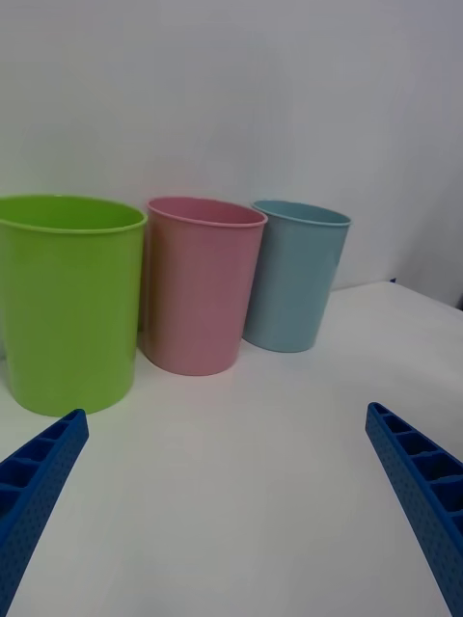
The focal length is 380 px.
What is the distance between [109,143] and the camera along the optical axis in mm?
490

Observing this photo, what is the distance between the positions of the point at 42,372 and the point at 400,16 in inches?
33.15

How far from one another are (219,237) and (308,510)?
306 millimetres

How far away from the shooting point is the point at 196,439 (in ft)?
1.389

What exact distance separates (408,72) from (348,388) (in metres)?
0.658

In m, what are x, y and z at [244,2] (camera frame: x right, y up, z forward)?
(0.020, 0.422, 0.513)

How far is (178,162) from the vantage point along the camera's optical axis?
556 mm

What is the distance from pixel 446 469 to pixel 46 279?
0.350 meters

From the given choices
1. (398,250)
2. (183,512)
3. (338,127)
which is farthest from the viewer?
(398,250)

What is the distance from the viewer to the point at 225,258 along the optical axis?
467 mm

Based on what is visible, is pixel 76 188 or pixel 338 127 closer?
pixel 76 188

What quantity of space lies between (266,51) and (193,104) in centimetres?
14.8

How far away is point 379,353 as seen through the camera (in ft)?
2.213

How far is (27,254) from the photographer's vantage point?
0.347 meters

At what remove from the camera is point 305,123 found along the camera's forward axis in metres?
0.669

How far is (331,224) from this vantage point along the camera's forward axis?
0.576 m

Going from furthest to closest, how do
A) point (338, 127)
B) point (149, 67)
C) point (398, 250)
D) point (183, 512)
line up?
point (398, 250), point (338, 127), point (149, 67), point (183, 512)

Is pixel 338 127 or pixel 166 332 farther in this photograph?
pixel 338 127

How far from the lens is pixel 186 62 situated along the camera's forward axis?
502 millimetres

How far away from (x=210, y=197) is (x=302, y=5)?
31.5 centimetres

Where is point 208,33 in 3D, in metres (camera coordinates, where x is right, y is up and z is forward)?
(-0.028, 0.371, 0.502)

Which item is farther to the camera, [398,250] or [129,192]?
[398,250]

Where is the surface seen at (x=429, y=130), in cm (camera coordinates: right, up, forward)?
(47.5, 42.8, 89.3)
